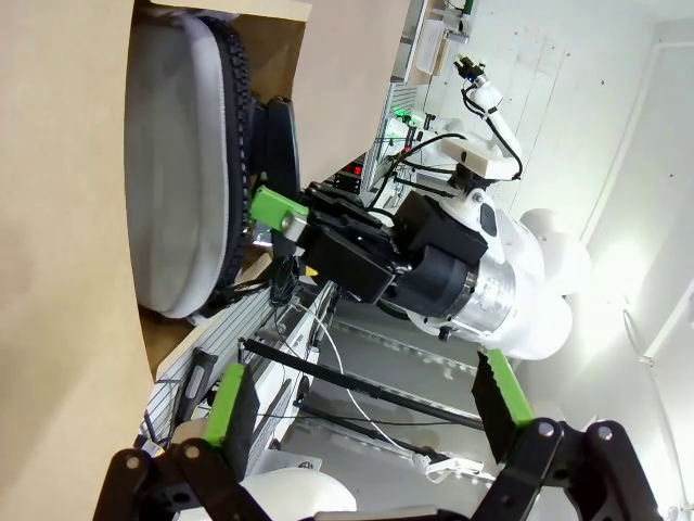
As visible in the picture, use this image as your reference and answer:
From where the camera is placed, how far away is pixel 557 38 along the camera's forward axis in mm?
2651

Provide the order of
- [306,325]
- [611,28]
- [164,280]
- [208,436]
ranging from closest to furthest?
[208,436] → [164,280] → [306,325] → [611,28]

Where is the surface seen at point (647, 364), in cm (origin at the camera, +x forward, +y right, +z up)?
(180.3, 179.0, -58.1)

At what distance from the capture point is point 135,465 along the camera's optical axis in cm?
8.5

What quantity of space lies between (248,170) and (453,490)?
10.838ft

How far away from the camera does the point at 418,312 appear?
0.320 metres

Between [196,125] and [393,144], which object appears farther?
[393,144]

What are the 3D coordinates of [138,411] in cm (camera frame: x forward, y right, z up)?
(20.9, -13.0, -9.0)

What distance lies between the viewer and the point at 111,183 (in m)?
0.148

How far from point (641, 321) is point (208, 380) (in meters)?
2.566

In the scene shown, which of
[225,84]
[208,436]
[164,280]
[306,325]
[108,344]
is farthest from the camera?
[306,325]

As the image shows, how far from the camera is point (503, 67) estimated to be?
2.936 meters

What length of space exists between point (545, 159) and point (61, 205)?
3759mm

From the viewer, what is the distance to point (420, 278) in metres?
0.297

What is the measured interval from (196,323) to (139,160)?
0.128 m

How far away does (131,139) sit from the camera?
211mm

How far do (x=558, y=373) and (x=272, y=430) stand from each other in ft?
9.720

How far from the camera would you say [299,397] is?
4.928 ft

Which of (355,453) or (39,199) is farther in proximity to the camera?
(355,453)

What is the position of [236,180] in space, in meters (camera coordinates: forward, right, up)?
(0.231, -0.068, 0.053)

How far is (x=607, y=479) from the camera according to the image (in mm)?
74

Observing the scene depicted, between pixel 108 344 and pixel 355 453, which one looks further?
pixel 355 453

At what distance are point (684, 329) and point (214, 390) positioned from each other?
7.519 ft
